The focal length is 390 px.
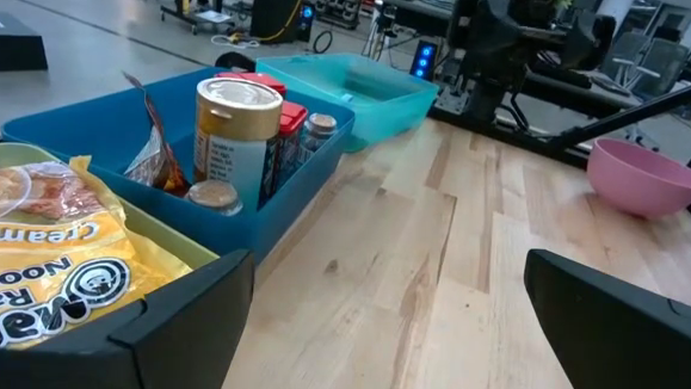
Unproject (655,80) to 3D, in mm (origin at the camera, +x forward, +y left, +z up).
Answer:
(4413, -3672, 1348)

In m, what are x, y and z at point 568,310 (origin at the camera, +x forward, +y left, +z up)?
(0.086, -0.051, -0.027)

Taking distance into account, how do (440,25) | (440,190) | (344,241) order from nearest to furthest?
(344,241)
(440,190)
(440,25)

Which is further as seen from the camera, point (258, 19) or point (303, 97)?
point (258, 19)

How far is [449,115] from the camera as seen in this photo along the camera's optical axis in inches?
27.80

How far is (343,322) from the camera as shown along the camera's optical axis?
264 mm

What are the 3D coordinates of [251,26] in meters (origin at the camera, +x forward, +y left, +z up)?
(4.694, 1.132, 2.021)

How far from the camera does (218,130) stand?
10.33 inches

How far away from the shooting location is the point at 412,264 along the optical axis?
13.17 inches

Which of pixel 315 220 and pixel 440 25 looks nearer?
pixel 315 220

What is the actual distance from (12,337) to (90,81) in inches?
129.39

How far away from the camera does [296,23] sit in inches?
193.17

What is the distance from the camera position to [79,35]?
3.574 metres

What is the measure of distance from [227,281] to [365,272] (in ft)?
0.763

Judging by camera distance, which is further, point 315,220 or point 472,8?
point 472,8

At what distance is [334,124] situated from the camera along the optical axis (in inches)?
16.17

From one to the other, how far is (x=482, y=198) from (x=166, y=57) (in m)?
3.827

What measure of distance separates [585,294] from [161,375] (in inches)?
3.33

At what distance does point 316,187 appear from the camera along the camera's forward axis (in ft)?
1.277

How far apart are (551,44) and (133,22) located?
4981 millimetres

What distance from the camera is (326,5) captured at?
5.369m

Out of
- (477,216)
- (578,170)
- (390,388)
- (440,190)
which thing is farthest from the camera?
(578,170)

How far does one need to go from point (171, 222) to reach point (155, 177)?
2.9 cm
